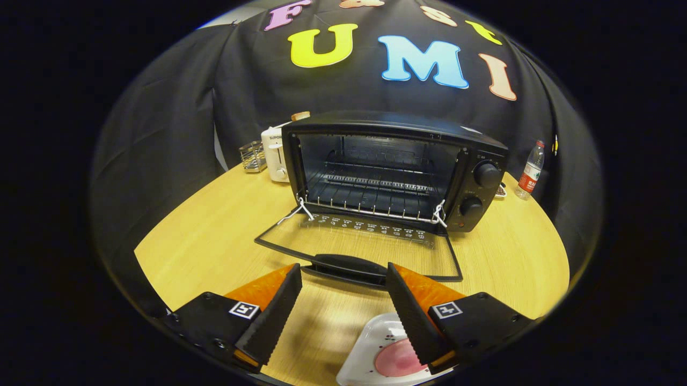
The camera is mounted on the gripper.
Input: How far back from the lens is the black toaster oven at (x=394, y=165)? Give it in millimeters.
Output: approx. 420 millimeters
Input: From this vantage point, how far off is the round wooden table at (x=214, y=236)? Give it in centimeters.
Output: approx. 28.7 centimeters
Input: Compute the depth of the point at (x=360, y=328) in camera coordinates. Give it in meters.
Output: approx. 0.158 meters
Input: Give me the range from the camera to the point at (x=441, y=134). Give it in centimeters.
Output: approx. 18.3 centimeters
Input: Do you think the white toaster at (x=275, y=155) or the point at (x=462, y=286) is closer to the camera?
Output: the point at (x=462, y=286)
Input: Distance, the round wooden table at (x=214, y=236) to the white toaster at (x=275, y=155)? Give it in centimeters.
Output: approx. 25.1 centimeters
